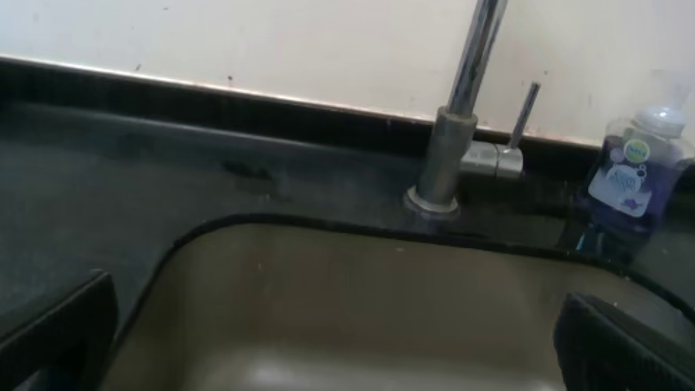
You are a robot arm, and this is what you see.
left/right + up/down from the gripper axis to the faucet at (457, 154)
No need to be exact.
10 centimeters to the right / 12 centimeters down.
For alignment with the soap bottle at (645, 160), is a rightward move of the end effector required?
Yes.
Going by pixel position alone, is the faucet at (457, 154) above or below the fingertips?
Above.
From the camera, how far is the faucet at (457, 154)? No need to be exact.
40 centimeters.
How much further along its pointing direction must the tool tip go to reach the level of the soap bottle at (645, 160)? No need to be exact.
31 centimeters.
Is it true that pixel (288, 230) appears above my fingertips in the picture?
Yes.
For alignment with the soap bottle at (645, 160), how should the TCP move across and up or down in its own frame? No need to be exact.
29 centimeters to the right / 14 centimeters down.
